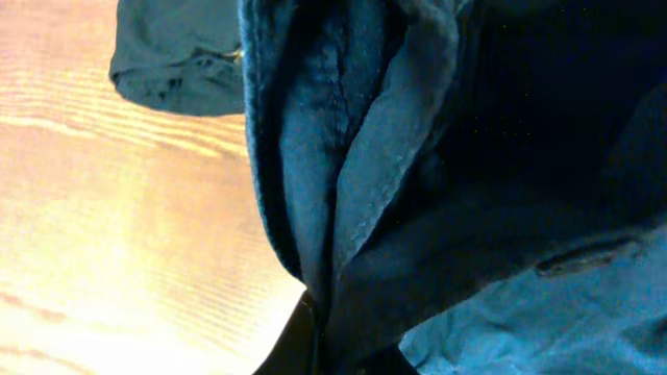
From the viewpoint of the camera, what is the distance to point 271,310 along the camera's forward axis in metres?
0.308

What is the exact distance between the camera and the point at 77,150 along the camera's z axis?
38.1 centimetres

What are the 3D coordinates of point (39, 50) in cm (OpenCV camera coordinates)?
(-37.0, -17.1, 41.6)

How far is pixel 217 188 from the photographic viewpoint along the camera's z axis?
33.8 cm

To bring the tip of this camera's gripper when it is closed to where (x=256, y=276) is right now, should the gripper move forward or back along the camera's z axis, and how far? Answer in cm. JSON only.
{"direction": "forward", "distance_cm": 22.1}

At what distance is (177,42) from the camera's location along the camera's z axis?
302 millimetres

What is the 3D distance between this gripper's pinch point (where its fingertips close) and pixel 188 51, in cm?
29.1

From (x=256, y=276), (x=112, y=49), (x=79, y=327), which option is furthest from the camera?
(x=112, y=49)

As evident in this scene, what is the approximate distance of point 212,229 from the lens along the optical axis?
13.08 inches

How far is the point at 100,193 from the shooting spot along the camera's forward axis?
366 millimetres

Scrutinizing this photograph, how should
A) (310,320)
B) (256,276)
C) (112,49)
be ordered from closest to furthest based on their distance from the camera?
(310,320), (256,276), (112,49)

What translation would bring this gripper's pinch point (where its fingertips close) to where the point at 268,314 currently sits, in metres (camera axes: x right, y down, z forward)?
(-0.061, 0.081, 0.213)

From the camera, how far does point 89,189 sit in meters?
0.370

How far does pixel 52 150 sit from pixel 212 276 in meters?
0.254

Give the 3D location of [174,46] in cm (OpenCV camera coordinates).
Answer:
(-14.7, -12.9, 30.5)

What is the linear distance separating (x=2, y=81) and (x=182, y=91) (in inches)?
10.62

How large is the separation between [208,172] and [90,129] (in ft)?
0.540

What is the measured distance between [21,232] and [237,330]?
0.285 meters

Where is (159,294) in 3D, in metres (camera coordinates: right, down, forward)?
(-0.175, 0.105, 0.333)

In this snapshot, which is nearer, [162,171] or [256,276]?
[256,276]

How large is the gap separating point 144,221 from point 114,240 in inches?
1.58

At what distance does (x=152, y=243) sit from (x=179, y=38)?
0.660 ft

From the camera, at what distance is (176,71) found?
328 millimetres

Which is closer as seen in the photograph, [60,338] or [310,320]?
[310,320]

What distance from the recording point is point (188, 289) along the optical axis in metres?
0.328

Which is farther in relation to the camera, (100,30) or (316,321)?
(100,30)

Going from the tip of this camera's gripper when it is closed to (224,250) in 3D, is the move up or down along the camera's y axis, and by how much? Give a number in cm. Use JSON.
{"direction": "down", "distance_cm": 2.7}
